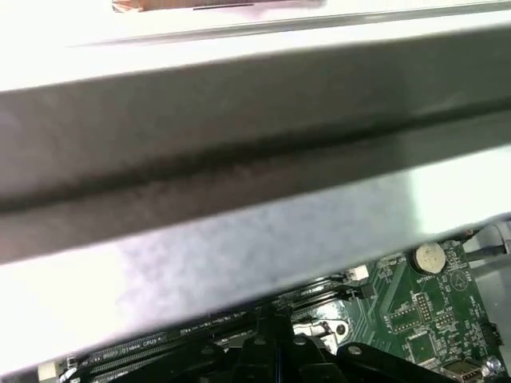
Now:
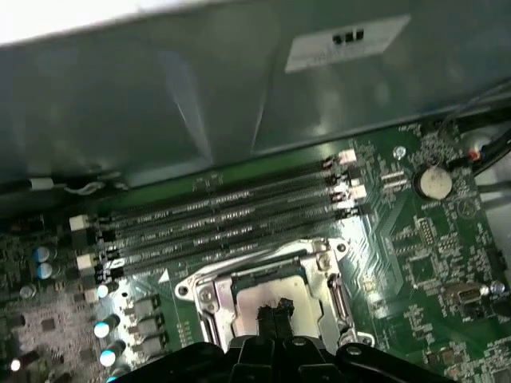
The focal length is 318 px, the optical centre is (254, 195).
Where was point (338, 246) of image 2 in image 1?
[338, 328]
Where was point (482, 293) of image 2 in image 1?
[484, 374]
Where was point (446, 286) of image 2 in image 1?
[446, 364]
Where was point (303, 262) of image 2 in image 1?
hidden
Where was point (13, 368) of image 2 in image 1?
out of view
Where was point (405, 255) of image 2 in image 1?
[404, 334]
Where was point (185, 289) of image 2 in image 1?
out of view
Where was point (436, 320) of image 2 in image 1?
out of view
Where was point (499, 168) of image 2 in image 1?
[481, 236]
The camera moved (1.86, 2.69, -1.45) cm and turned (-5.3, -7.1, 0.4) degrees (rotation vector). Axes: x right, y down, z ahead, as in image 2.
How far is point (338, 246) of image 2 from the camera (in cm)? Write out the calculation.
Same point in image 1: (338, 328)
Lens distortion: small
Corrected for the turn = (338, 328) rotated by (5.3, 7.1, -0.4) degrees = (379, 299)
Disparity in y = 299 - 246 = 53 px
Pixels from centre = 299 - 195 = 104 px
Depth = (focal length * move down - pixels from centre * move ahead) / disparity = (318 * 2.69 - 104 * (-1.45)) / 53 = (855.42 - (-150.8)) / 53 = 1006.22 / 53 = 19.0 cm
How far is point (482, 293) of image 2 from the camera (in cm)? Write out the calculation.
Same point in image 1: (484, 374)
Lens distortion: small
Corrected for the turn = (484, 374) rotated by (5.3, 7.1, -0.4) degrees = (538, 351)
Disparity in y = 351 - 293 = 58 px
Pixels from centre = 351 - 195 = 156 px
Depth = (focal length * move down - pixels from centre * move ahead) / disparity = (318 * 2.69 - 156 * (-1.45)) / 58 = (855.42 - (-226.2)) / 58 = 1081.62 / 58 = 18.6 cm
